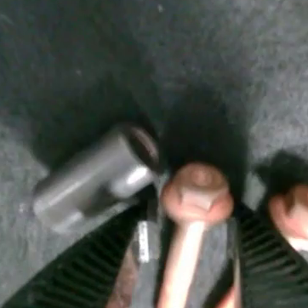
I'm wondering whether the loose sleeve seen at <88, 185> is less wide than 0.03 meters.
Yes.
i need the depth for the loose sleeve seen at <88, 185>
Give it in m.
0.111 meters.
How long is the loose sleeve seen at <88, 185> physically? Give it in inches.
1.7 inches.
